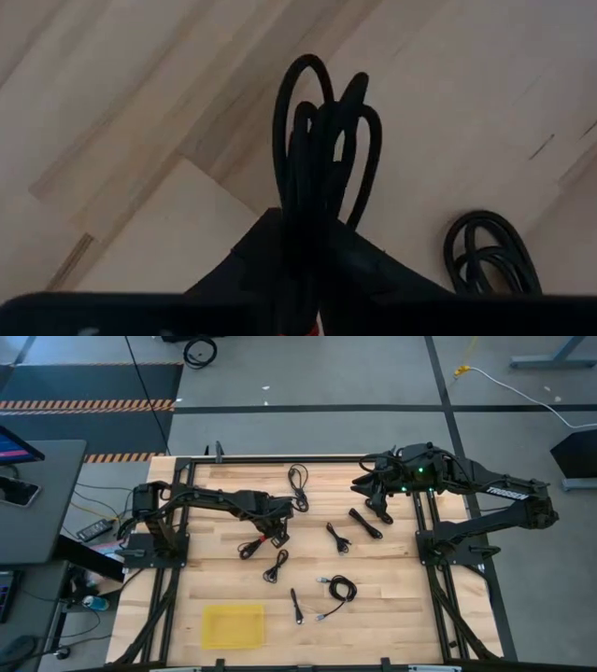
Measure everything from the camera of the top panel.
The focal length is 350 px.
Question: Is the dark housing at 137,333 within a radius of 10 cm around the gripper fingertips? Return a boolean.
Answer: true

